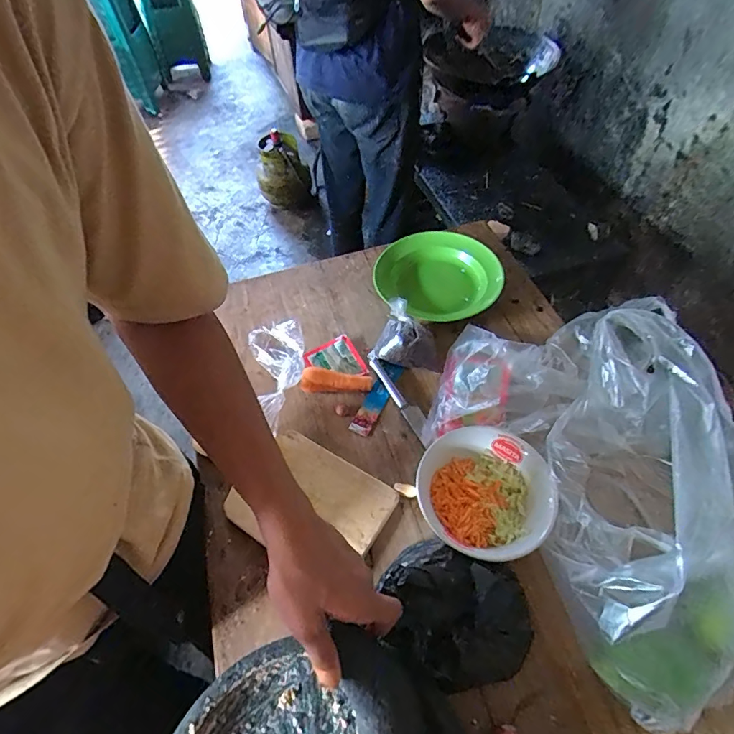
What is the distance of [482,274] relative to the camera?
0.785 m

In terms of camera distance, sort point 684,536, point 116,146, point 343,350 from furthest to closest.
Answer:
point 343,350
point 684,536
point 116,146

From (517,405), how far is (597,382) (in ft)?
0.336

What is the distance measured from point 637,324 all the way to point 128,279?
18.47 inches

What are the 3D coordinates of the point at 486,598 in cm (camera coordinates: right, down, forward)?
(11.5, 22.3, 43.8)

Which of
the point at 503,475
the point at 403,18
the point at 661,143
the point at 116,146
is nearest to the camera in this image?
the point at 116,146

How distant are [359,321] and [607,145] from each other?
1240 mm

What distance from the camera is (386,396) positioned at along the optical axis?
0.668 metres

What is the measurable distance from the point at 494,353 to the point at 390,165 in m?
0.779

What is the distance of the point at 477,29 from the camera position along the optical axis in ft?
3.516

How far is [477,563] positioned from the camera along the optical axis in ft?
1.509

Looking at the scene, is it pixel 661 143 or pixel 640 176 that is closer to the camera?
pixel 661 143

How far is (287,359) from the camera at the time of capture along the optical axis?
2.348 feet

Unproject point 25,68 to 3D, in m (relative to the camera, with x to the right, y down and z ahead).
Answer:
(-0.135, -0.118, 0.180)

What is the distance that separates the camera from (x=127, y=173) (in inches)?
9.96

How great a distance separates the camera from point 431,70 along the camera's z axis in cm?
143.9

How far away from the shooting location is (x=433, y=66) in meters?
1.430

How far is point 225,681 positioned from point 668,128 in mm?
1674

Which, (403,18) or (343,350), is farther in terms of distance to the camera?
(403,18)

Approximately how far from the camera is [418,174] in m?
1.428

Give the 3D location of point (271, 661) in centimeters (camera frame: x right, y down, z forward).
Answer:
(-9.3, 28.6, 44.2)

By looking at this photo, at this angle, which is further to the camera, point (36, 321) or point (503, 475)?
point (503, 475)

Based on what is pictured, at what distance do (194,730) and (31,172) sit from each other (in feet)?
1.523
